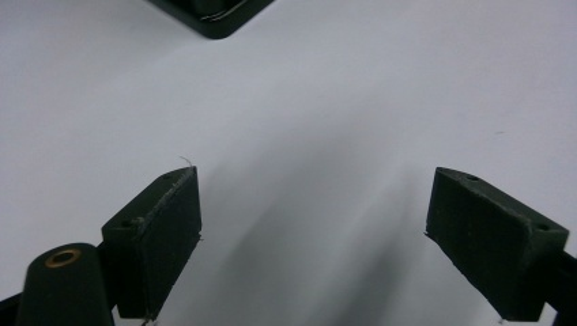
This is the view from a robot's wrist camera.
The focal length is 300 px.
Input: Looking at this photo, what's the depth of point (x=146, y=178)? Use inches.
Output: 5.5
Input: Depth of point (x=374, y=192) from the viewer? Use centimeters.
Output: 13.2
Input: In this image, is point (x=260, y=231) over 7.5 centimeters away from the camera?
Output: yes
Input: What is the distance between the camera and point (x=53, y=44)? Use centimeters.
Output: 18.0
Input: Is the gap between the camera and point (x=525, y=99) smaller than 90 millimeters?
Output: no
